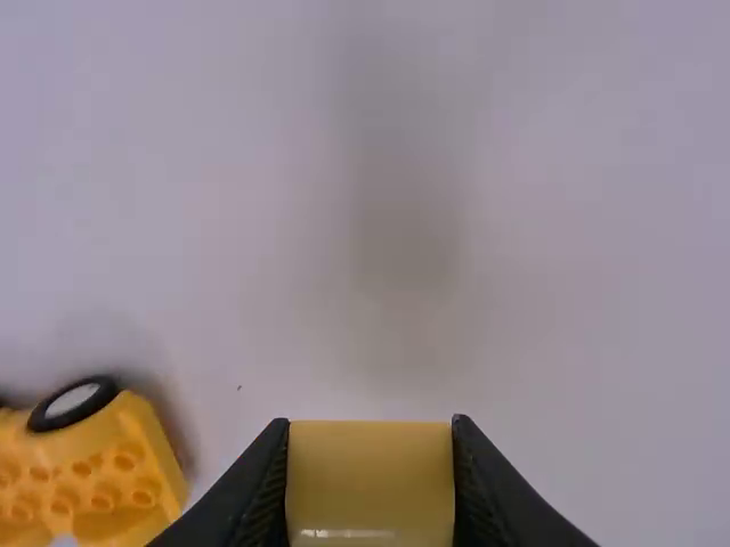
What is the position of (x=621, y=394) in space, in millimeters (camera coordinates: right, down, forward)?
(92, 42, 160)

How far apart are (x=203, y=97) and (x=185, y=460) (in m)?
0.138

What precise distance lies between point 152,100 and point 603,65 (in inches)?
5.06

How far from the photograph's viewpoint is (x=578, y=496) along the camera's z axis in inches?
7.01

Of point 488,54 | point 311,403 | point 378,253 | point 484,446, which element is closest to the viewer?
point 484,446

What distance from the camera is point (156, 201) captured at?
14.0cm

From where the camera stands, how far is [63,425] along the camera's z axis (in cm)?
14.2

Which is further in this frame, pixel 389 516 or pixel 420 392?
pixel 420 392

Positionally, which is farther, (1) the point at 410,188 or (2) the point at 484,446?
(1) the point at 410,188

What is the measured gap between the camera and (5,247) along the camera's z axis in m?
0.148

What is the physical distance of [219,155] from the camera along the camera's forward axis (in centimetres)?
13.5

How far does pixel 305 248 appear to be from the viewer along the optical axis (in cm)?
14.4

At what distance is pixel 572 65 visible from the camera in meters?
0.122

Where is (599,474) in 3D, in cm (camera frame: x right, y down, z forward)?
(9.1, 7.7, 17.4)

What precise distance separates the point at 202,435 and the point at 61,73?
0.131 meters

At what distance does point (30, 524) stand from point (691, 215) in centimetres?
24.5

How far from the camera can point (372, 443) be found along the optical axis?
0.088 m

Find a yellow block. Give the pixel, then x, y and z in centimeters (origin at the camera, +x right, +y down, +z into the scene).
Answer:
(372, 483), at (0.1, 3.9, 8.4)
